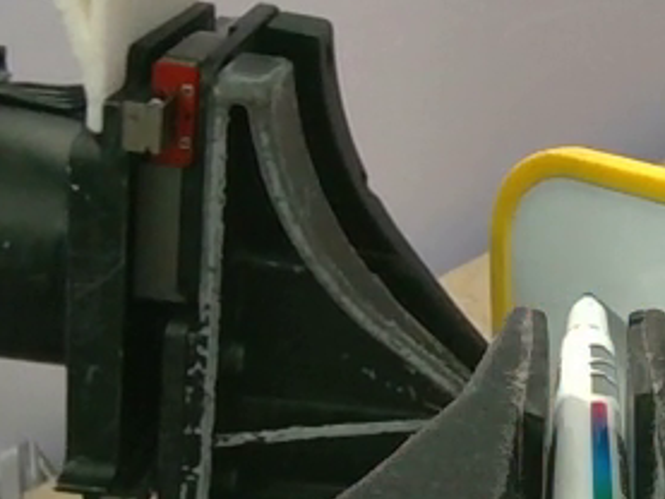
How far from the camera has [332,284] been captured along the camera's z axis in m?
0.212

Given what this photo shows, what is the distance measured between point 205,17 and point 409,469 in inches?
5.93

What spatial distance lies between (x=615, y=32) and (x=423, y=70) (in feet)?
0.434

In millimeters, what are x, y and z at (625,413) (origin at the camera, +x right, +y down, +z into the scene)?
(35, 20, 122)

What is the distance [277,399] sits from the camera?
229 millimetres

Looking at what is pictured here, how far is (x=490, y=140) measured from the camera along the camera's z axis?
0.672 m

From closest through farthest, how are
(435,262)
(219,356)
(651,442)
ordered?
(651,442)
(219,356)
(435,262)

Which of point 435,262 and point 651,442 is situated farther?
point 435,262

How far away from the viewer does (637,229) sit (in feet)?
0.672

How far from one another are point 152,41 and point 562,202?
87mm

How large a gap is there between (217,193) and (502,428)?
112 millimetres

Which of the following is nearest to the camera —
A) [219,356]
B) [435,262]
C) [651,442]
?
[651,442]

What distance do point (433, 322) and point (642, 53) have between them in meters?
0.483

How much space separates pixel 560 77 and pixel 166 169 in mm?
500

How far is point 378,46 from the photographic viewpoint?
626mm

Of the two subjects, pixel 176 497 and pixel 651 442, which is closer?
pixel 651 442

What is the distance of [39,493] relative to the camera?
2.189 feet

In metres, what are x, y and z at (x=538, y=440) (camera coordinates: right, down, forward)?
(0.020, 0.019, 0.102)

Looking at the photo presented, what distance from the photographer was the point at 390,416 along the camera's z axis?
0.230 m

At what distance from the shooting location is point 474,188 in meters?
0.684

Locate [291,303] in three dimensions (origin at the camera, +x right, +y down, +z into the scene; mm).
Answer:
(-7, 11, 218)

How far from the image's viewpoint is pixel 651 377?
0.366 feet
